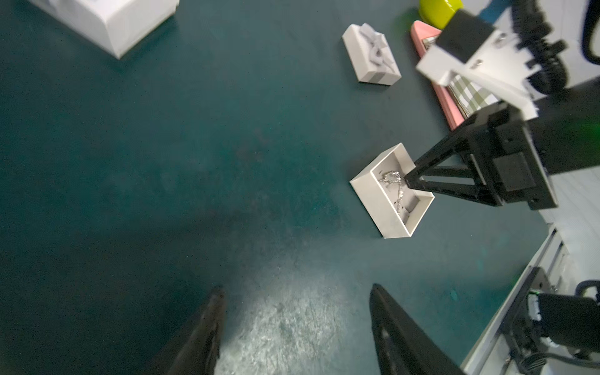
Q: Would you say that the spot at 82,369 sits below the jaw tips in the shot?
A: Yes.
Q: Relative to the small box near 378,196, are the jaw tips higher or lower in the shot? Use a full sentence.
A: In the shot, the jaw tips appear lower than the small box near 378,196.
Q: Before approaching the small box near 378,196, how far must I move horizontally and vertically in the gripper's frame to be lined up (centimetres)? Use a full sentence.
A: The sideways and vertical offset from the gripper's axis to the small box near 378,196 is 8cm right and 2cm down.
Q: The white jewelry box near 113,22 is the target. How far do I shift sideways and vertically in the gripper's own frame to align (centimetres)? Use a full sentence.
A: The sideways and vertical offset from the gripper's axis to the white jewelry box near 113,22 is 12cm left and 11cm up.
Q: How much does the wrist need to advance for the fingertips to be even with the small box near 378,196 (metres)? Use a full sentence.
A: Measured along the approach axis, the fingertips are short of the small box near 378,196 by 0.12m.
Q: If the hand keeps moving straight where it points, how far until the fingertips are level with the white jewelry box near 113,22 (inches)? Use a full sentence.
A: For the fingertips to be even with the white jewelry box near 113,22, the arm must advance 4in.
